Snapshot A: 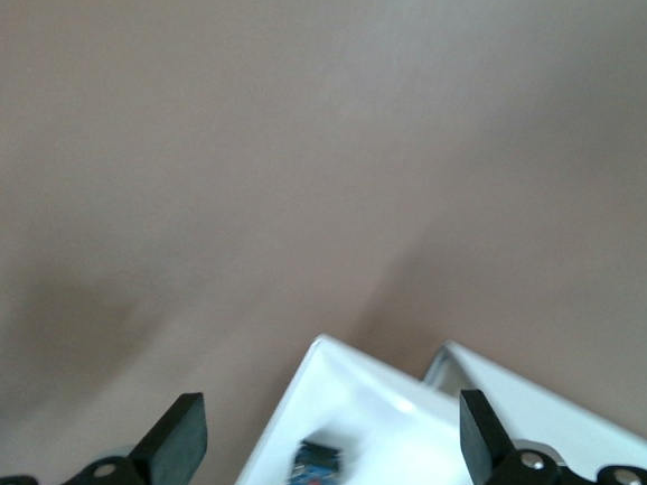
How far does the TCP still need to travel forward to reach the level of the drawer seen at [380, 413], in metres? 0.152 m.
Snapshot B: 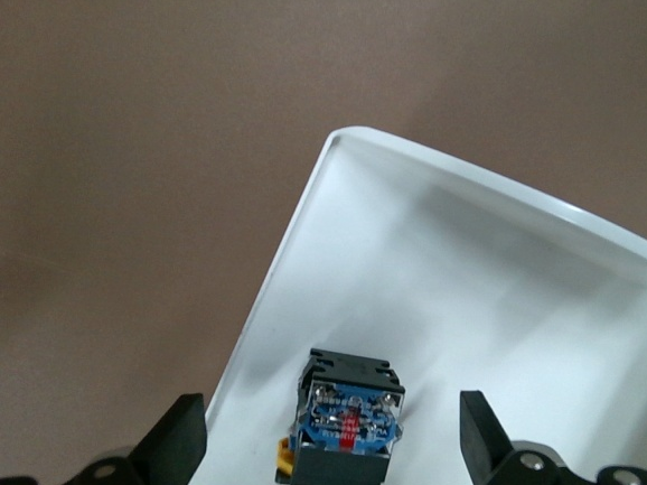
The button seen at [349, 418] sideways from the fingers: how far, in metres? Right: 0.007 m.
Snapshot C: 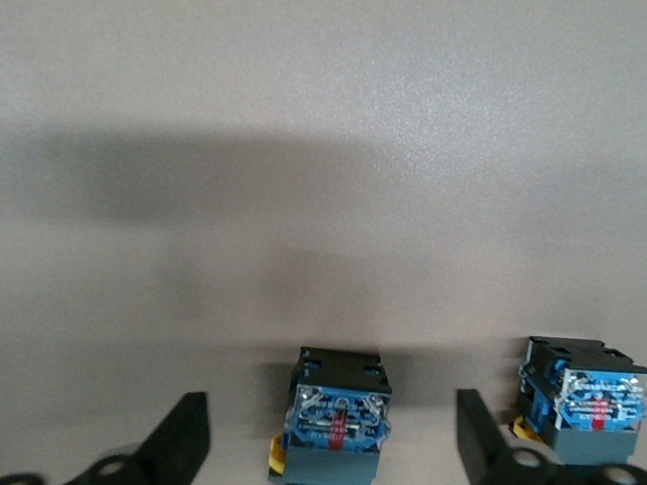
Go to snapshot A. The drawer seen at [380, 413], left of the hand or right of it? Right.
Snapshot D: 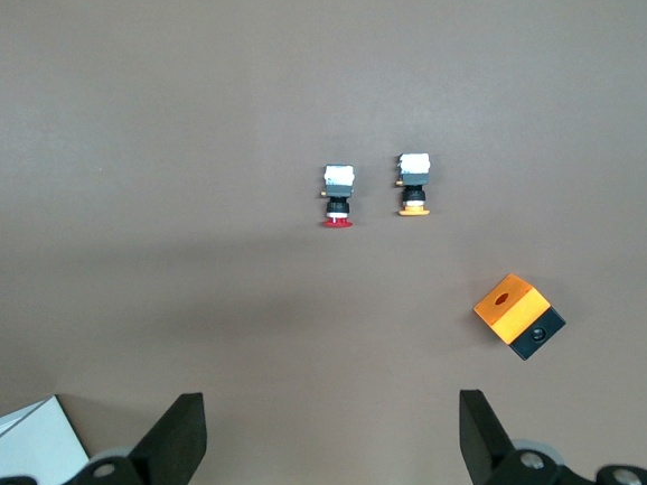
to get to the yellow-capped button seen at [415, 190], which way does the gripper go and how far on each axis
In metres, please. Right: 0.083 m; up: 0.078 m; forward: 0.391 m.
